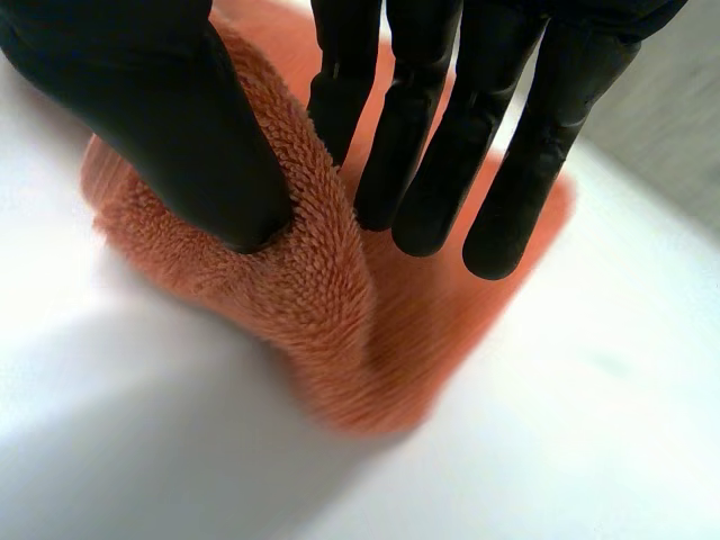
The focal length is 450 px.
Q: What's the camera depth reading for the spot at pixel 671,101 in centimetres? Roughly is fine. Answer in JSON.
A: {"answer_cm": 59}
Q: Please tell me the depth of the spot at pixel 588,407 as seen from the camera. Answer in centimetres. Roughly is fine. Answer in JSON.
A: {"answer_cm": 20}
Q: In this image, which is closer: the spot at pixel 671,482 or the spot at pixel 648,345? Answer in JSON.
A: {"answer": "spot at pixel 671,482"}
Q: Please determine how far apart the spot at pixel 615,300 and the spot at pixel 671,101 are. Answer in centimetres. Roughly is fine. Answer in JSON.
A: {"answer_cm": 46}
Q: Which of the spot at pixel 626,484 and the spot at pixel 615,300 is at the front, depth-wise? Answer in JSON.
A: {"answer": "spot at pixel 626,484"}
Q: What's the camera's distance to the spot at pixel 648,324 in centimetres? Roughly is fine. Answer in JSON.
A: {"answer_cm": 29}
